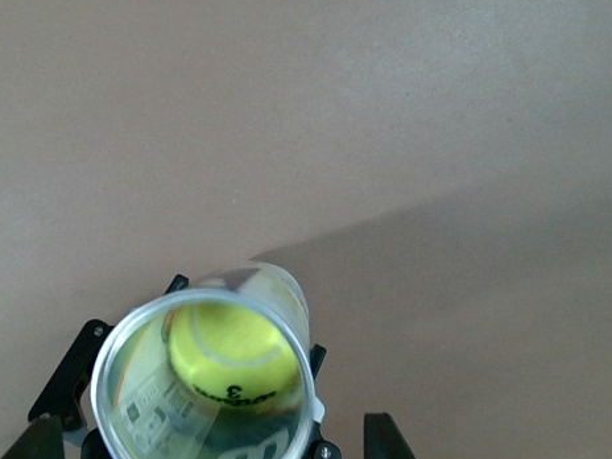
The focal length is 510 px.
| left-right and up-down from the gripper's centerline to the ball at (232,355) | Right by 0.5 cm and up by 0.5 cm |
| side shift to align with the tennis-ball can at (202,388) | Left by 0.8 cm |
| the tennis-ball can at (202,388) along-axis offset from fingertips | 4.5 cm |
